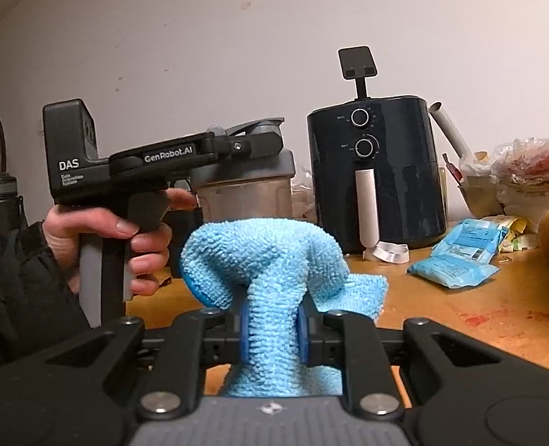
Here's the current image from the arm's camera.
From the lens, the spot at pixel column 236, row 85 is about 1266 millimeters away.
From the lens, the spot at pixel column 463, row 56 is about 962 millimeters away.
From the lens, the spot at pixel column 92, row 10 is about 1517 millimeters away.
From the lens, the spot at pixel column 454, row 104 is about 1000 millimeters away.
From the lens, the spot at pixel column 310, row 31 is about 1137 millimeters away.
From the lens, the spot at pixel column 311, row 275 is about 134 millimeters away.
